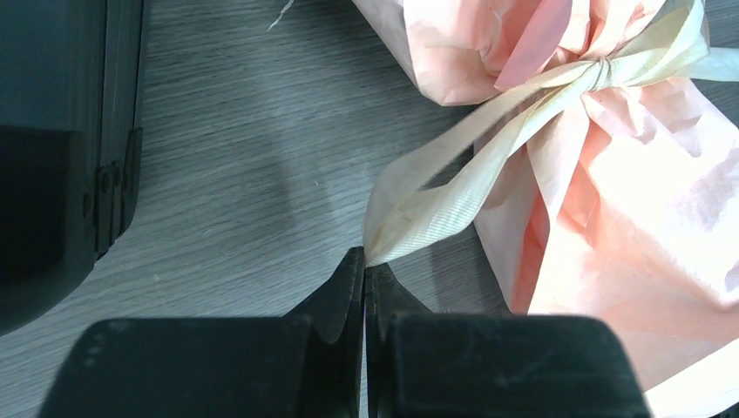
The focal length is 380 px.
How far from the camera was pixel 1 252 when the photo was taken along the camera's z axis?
7.0 cm

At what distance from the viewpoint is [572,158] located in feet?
0.460

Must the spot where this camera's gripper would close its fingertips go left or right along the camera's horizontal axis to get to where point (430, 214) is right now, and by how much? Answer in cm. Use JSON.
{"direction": "right", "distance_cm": 2.3}

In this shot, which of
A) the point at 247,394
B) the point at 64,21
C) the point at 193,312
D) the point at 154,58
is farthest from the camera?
the point at 193,312

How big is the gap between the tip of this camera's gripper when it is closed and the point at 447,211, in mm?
44

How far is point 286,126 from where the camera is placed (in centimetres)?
17.8

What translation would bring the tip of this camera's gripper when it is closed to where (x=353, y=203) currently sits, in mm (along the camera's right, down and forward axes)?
(-5, -22, 48)

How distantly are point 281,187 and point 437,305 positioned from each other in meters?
0.117

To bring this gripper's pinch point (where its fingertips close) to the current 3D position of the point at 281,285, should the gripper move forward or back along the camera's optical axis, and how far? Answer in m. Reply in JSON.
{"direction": "forward", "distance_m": 0.043}

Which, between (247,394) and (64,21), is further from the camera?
(64,21)

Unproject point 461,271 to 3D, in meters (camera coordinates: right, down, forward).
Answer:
(0.056, 0.037, 0.229)

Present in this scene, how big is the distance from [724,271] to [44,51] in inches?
9.42

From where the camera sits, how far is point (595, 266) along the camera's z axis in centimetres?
17.1

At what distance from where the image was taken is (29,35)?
0.066m

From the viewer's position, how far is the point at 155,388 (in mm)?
30

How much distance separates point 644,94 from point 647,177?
39 mm

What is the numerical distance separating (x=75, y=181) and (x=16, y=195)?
1.2 cm

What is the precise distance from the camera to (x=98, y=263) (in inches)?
6.36

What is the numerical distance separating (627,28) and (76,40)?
0.171 meters

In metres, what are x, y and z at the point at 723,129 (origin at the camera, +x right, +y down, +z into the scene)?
(0.153, -0.035, 0.161)

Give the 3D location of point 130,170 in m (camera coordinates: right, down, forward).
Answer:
(-0.087, -0.014, 0.135)

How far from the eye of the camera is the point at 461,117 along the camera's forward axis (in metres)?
0.209

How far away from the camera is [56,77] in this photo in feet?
0.233

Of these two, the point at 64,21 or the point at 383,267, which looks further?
the point at 383,267

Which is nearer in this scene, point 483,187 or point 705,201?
point 483,187

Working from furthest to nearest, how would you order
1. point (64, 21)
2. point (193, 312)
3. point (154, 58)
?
point (193, 312)
point (154, 58)
point (64, 21)

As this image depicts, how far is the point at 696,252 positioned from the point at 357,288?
158 mm
